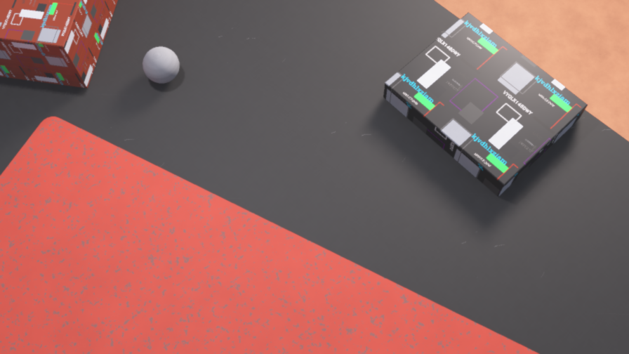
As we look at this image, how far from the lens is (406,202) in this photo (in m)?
0.758

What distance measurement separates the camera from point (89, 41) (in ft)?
2.667

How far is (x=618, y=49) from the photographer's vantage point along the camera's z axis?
6.053 feet

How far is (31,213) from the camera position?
76.3 centimetres

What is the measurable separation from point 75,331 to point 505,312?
41.4 centimetres

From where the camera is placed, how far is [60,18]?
0.767m

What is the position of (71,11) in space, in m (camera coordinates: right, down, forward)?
(-0.255, -0.173, 0.770)

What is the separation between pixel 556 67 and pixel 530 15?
0.163 metres

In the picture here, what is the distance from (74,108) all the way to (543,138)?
1.659 feet

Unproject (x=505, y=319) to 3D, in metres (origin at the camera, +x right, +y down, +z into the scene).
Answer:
(0.182, 0.136, 0.705)

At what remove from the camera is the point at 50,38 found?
757mm

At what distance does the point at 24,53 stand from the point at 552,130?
0.556 metres

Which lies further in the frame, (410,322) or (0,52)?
(0,52)

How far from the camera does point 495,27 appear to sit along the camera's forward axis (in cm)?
188.3

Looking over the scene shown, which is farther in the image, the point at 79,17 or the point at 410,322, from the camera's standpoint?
the point at 79,17

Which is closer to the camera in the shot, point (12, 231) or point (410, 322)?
point (410, 322)

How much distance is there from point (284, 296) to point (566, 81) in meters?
1.318

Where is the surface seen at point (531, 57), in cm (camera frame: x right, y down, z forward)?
(54.4, -30.0, 184.2)

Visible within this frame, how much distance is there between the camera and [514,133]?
75.3cm

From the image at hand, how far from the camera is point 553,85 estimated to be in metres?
0.776

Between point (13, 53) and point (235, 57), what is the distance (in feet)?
0.776
